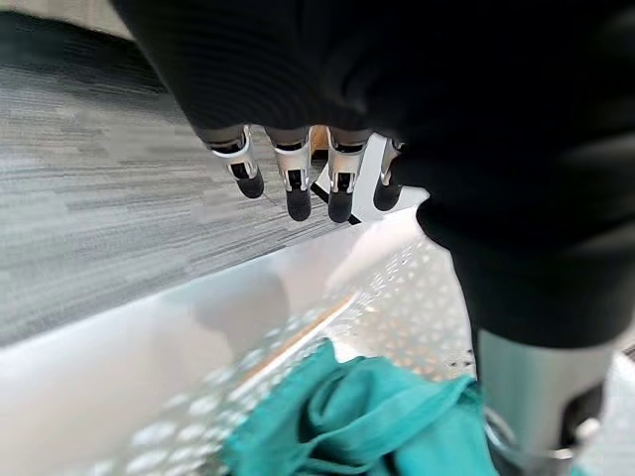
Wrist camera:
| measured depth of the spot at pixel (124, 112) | 925 millimeters |
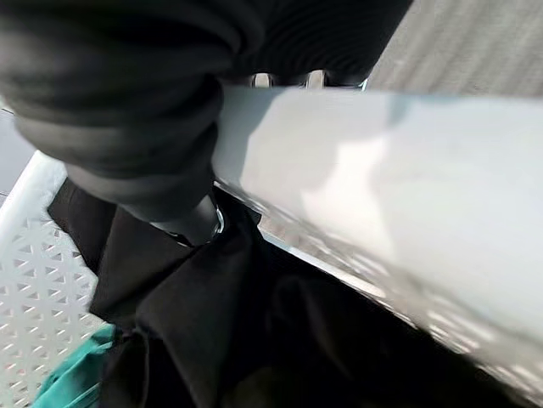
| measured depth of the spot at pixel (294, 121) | 58 millimeters |
